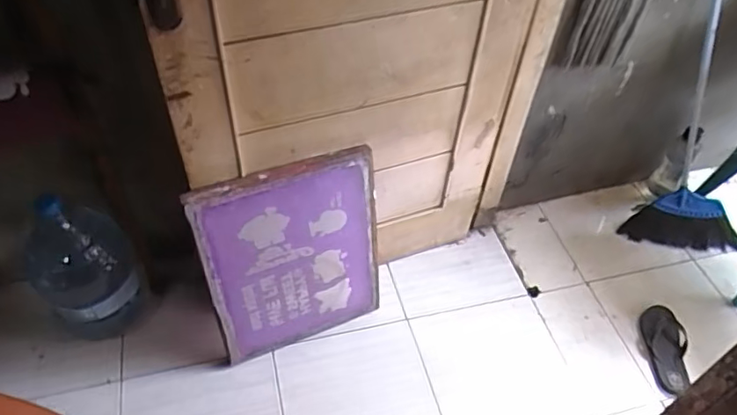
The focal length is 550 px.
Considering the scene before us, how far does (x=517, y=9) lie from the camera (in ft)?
3.848

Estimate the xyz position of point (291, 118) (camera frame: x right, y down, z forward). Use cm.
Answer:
(-16.4, -19.1, 118.1)

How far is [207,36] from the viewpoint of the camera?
966mm

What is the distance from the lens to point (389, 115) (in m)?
1.288

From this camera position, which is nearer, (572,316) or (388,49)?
(388,49)

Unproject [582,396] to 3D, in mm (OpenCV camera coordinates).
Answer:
(589, 521, 1518)

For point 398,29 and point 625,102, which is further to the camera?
point 625,102

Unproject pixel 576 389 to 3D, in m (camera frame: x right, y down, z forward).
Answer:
(0.580, 0.506, 1.540)

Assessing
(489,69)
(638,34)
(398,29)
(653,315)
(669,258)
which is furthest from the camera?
(669,258)

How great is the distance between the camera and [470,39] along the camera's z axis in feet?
3.938

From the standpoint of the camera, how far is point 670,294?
173.7 cm

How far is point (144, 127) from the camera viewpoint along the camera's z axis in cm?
120.1

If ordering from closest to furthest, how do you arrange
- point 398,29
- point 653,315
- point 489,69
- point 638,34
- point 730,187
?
1. point 398,29
2. point 489,69
3. point 638,34
4. point 653,315
5. point 730,187

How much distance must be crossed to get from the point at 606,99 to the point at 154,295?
1.414 metres

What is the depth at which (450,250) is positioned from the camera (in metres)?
1.822

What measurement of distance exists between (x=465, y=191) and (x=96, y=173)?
3.259ft

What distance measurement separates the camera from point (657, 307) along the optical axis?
1669mm

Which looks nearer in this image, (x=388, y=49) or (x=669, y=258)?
(x=388, y=49)

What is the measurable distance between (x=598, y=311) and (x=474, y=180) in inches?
22.23

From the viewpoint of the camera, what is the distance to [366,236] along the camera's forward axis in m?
1.448

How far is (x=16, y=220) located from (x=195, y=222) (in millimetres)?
451

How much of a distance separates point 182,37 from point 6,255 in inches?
32.85

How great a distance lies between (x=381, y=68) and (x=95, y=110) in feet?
1.962
